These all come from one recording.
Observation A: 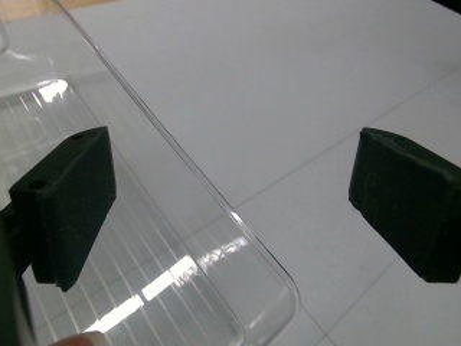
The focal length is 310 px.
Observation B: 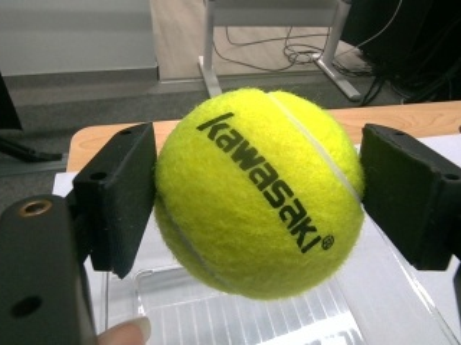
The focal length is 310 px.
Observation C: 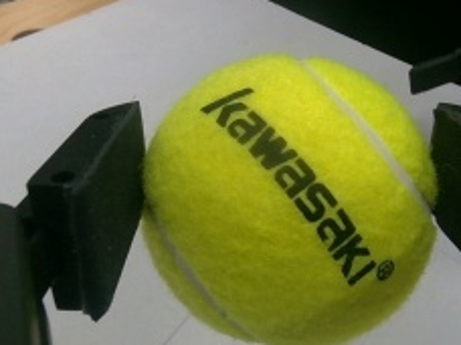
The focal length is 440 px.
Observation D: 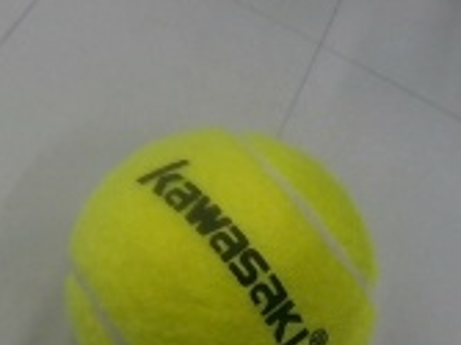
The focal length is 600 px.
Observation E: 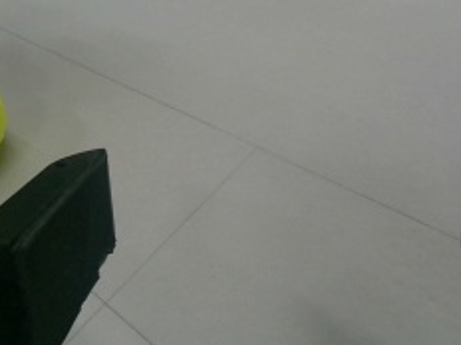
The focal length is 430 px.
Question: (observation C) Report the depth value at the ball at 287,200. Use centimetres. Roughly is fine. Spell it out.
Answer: Nine centimetres

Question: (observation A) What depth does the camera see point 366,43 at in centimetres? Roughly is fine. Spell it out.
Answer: Forty centimetres

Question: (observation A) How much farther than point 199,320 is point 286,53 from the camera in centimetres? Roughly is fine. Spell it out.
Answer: Nineteen centimetres

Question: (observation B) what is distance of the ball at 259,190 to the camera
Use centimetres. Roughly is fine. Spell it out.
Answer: Eight centimetres

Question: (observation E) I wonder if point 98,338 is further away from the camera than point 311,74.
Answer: No

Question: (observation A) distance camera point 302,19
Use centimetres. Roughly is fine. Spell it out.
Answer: Forty-one centimetres

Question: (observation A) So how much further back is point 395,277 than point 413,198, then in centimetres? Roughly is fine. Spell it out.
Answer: Twelve centimetres

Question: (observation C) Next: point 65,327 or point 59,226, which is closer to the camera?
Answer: Point 59,226

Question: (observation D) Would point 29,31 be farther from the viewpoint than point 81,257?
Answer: Yes

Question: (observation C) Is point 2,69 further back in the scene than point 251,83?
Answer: Yes

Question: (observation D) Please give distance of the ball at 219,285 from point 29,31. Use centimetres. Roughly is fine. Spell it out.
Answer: Thirteen centimetres

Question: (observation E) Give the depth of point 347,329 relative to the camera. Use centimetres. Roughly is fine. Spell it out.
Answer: Fourteen centimetres

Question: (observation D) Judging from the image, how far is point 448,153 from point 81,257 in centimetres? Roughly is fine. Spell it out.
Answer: Fifteen centimetres

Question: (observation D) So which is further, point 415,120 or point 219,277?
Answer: Point 415,120

